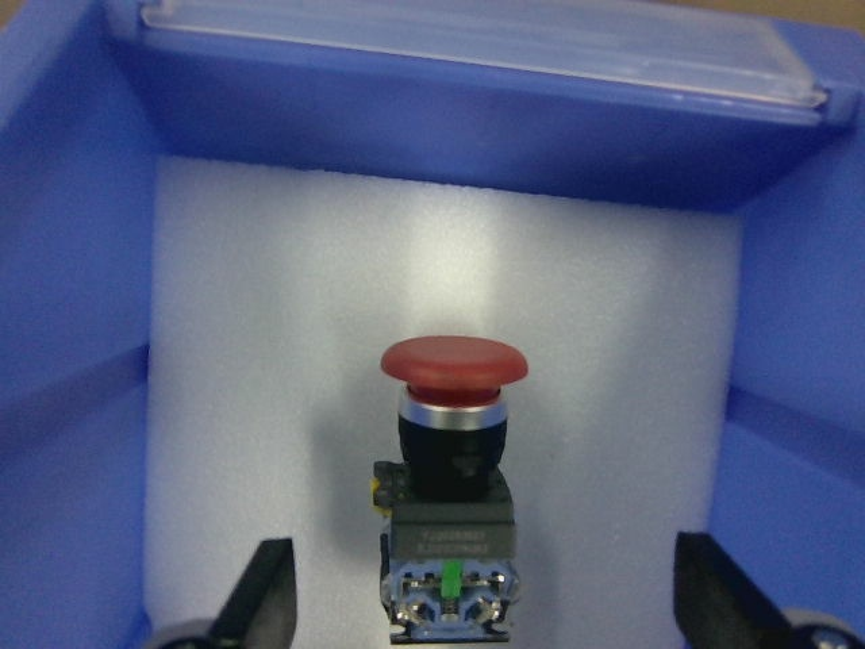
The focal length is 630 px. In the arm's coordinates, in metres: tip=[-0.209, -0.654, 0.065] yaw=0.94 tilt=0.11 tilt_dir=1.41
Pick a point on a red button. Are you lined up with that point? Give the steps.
Red button: pixel (449, 371)
Where the gripper would land: (481, 549)
Error right in the picture ≈ -0.008 m
Error up in the picture ≈ 0.046 m
Picture right, in the arm's axes = (cos(yaw), sin(yaw)) = (cos(0.94), sin(0.94)) = (0.590, 0.808)
Picture up, in the arm's axes = (-sin(yaw), cos(yaw)) = (-0.808, 0.590)
Move = error right × picture right + error up × picture up = -0.008 × (0.590, 0.808) + 0.046 × (-0.808, 0.590) = (-0.042, 0.021) m
Goal = tip + move = (-0.209, -0.654) + (-0.042, 0.021) = (-0.251, -0.633) m
Length of the move = √((-0.042)² + 0.021²) = 0.047 m
Lined up (within 0.02 m)? 0.047 ≥ 0.02, so no
